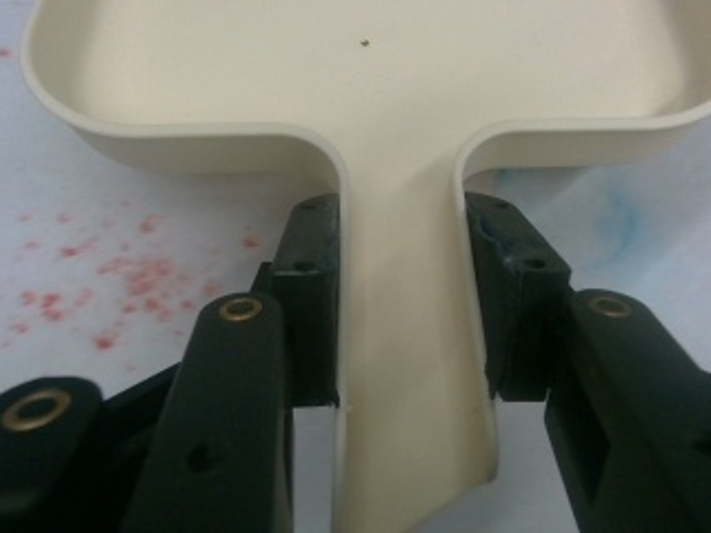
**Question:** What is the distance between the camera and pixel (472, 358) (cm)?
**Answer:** ~8.7 cm

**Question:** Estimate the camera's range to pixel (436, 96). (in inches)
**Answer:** ~4.5 in

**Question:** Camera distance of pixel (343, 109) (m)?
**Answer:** ~0.113 m

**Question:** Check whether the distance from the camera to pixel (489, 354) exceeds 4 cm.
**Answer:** Yes

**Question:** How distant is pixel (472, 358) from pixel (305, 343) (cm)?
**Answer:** ~3.4 cm

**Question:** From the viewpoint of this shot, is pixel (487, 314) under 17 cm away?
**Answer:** Yes

